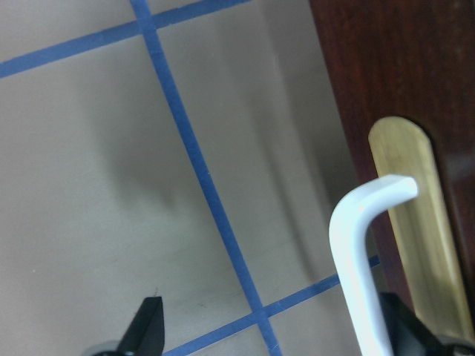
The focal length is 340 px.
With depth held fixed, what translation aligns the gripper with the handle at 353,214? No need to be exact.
Roughly 31 millimeters to the right and 47 millimeters up.
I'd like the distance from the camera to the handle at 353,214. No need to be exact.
About 131 millimeters from the camera.
